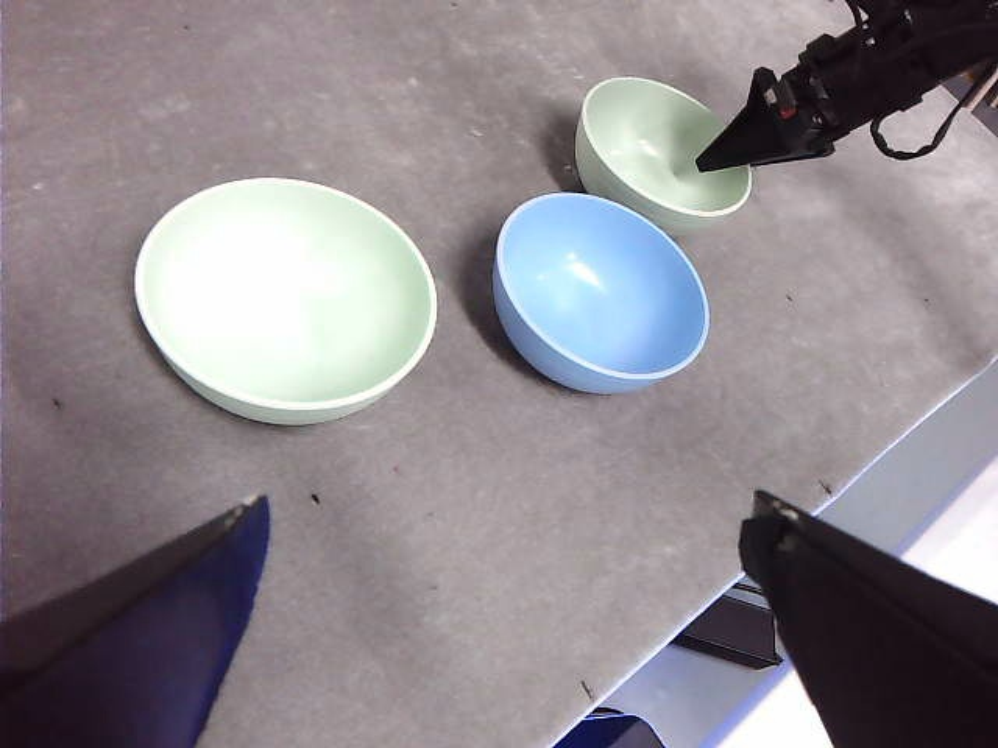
(1) Suppose a robot must pull the green bowl at (286,299), not push it, so it ends up further off-centre in the image. Which side of the green bowl at (286,299) should the gripper hold, right or left?
Solution: left
(2) Pushing it toward the image centre, which direction does the green bowl at (286,299) go: right or left?
Solution: right
